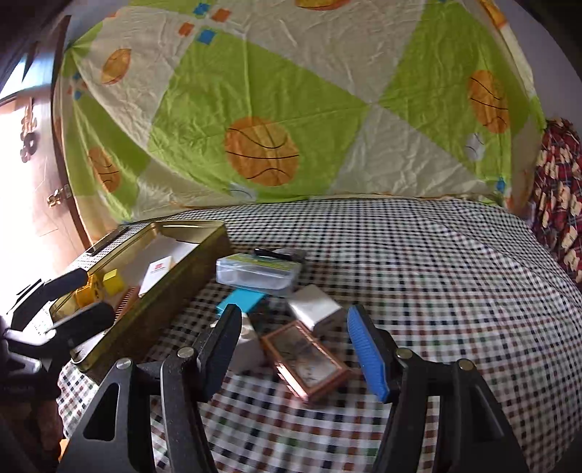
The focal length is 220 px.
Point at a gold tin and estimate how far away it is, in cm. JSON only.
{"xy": [159, 313], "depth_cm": 20.2}
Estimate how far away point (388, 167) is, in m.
0.41
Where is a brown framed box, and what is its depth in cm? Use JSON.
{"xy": [309, 358], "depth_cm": 15.4}
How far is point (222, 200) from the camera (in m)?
0.52
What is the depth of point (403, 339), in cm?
17.1
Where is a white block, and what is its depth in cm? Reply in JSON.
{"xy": [315, 304], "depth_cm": 19.8}
